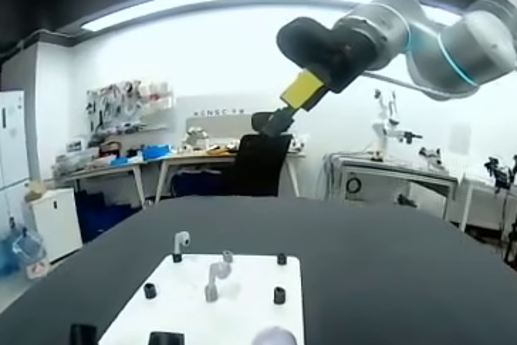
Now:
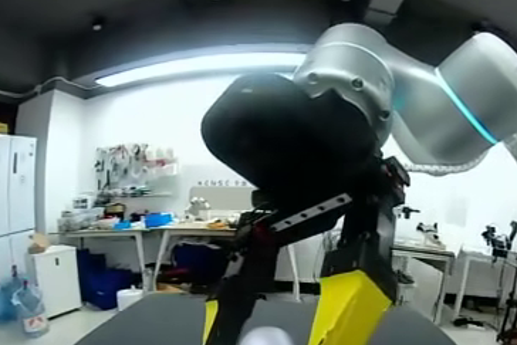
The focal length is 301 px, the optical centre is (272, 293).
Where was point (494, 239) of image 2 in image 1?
[497, 170]
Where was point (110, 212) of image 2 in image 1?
[105, 151]
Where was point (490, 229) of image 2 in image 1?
[493, 160]
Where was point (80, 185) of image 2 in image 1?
[71, 131]
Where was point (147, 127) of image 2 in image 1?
[138, 64]
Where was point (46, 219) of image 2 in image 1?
[40, 168]
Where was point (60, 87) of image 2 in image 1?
[44, 39]
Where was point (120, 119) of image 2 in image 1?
[108, 61]
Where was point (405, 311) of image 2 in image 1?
[418, 210]
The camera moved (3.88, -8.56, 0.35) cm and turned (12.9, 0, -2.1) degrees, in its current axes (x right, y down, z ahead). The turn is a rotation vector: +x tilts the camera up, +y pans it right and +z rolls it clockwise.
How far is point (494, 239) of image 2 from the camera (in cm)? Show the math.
Same point in image 1: (497, 170)
Lens distortion: too large to triangulate
Depth ≈ 228.7 cm
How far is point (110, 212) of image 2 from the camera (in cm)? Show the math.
Same point in image 1: (105, 151)
Lens distortion: too large to triangulate
Depth ≈ 300.1 cm
